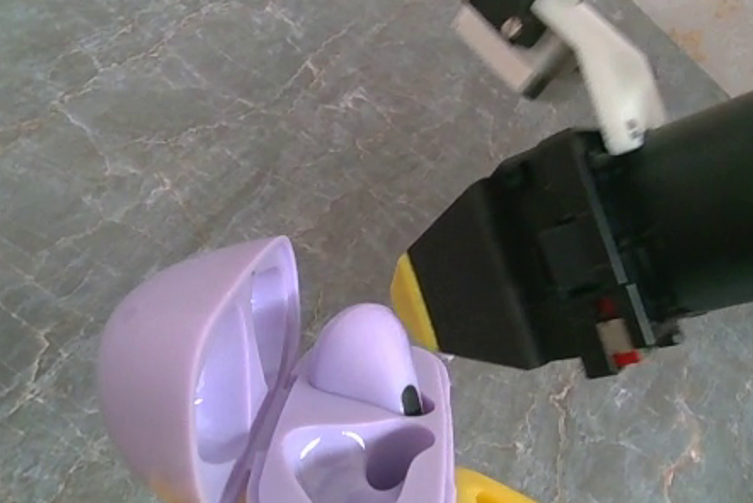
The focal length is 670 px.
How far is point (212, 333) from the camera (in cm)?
6.5
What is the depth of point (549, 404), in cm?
31.5
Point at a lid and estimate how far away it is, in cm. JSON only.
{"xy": [200, 345], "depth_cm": 6.2}
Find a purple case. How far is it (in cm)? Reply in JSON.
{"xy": [218, 413], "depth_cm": 6.9}
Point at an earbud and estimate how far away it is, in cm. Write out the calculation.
Position in the image: (358, 358)
Edges: (319, 338), (413, 367)
Size in pixels = √((413 - 319)² + (367 - 338)²) = 98 px
Physical size ≈ 1.2 cm
Depth = focal length × physical size / size in pixels = 670 × 1.2 / 98 = 8.2 cm
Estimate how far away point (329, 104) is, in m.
0.364
